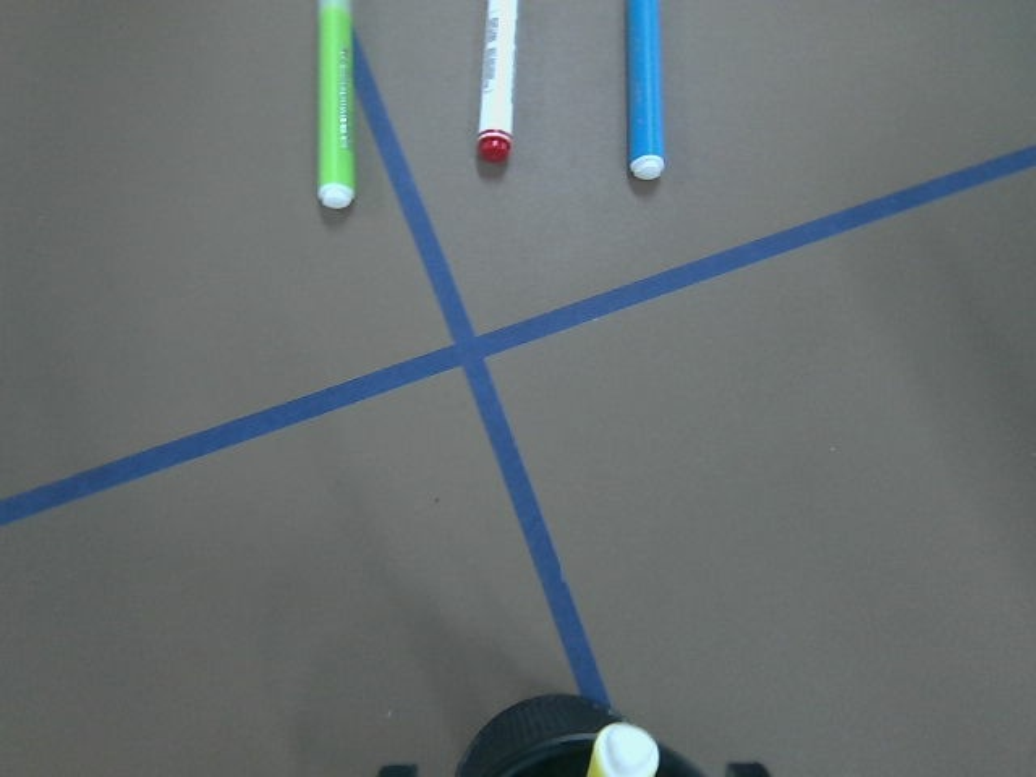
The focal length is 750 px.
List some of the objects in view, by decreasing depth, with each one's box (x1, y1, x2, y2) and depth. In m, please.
1. white marker: [478, 0, 520, 163]; 0.344 m
2. blue marker: [626, 0, 665, 180]; 0.344 m
3. green marker: [317, 0, 356, 209]; 0.333 m

